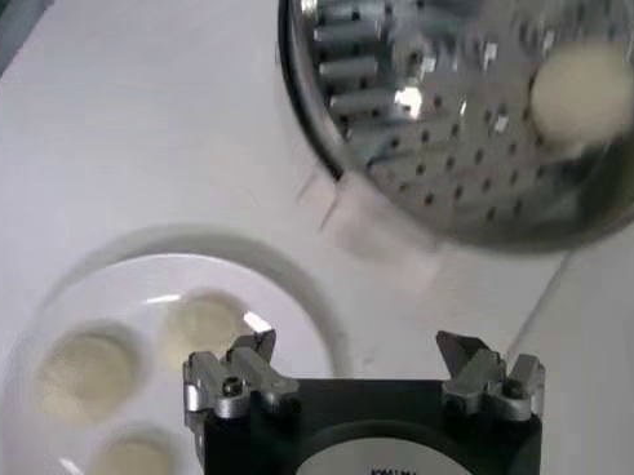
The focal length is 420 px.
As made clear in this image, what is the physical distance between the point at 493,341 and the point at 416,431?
403 mm

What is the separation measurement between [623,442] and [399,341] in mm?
355

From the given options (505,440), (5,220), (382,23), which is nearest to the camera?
(505,440)

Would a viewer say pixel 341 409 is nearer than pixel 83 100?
Yes

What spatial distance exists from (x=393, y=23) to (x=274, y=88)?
0.523 feet

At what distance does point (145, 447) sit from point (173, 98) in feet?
1.141

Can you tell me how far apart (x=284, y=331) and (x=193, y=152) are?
201mm

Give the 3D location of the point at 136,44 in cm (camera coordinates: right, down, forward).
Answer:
(-16.8, -17.9, 40.0)

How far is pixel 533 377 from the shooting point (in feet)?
0.503

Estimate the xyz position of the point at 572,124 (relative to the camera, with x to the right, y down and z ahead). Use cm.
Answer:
(19.5, -8.6, 31.1)

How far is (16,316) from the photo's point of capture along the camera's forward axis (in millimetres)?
407

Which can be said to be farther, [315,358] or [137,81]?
[315,358]

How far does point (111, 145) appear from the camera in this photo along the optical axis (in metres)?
0.405

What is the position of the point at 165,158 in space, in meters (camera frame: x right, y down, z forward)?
(-0.145, -0.076, 0.413)

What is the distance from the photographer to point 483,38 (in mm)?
305

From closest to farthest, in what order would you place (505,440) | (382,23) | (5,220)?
(505,440) < (382,23) < (5,220)

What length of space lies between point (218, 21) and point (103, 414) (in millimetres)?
400

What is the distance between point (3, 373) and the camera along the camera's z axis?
41.0 centimetres

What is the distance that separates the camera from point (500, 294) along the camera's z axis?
0.484m

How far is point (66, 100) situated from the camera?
0.395 metres

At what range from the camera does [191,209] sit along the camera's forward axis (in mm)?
421

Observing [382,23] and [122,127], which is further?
[122,127]

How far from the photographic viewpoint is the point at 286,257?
1.444 ft
